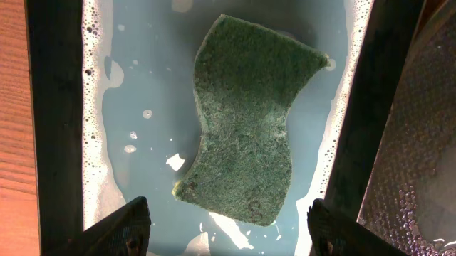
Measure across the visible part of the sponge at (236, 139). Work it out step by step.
Actual span ≈ 11.1 cm
Endpoints: (213, 211), (272, 30)
Span in the image = √((272 - 213)² + (211 - 30)²) = 190 px
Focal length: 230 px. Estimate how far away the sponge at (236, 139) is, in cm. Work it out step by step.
Distance from the camera = focal length × actual span / span in the image = 230 × 11.1 / 190 = 13.4 cm
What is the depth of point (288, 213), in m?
0.176
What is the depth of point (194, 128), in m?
0.157
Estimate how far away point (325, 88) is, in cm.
15.4
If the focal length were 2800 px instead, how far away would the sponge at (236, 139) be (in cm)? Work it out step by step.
Distance from the camera = focal length × actual span / span in the image = 2800 × 11.1 / 190 = 163.6 cm
